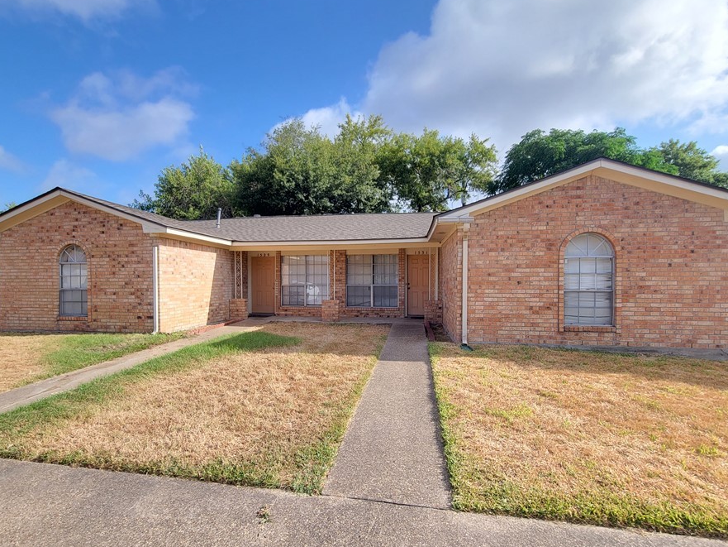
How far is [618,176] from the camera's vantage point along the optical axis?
25.6 feet

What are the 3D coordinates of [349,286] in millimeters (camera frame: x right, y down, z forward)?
(-571, 487, 13725)

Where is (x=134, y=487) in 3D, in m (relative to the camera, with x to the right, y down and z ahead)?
(-1.88, 1.74, 2.94)

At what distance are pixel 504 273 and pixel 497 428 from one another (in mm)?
4686

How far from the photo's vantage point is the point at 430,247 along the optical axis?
41.8 feet

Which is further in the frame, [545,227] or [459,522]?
[545,227]

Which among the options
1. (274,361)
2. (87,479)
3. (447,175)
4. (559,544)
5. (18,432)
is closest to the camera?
(559,544)

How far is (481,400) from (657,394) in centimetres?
247

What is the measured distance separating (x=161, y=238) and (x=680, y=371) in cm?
1139

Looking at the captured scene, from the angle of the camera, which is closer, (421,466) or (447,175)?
(421,466)

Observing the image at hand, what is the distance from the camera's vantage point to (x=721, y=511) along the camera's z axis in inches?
107

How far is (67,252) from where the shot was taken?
10.1 m

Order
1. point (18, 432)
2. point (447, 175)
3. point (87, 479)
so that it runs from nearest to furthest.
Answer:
point (87, 479), point (18, 432), point (447, 175)

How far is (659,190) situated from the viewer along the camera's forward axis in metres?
7.72

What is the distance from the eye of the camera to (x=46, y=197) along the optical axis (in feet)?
31.6

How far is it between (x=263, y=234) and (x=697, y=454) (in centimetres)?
1256

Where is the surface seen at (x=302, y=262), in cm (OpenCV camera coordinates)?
(-234, -41, 1405)

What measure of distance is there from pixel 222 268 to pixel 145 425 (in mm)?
9197

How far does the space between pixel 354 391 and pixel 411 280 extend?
867 centimetres

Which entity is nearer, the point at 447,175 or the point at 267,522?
the point at 267,522

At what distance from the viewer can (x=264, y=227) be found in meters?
14.9

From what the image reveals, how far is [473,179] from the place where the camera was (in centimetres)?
3101

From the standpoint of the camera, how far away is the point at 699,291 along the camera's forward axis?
767cm
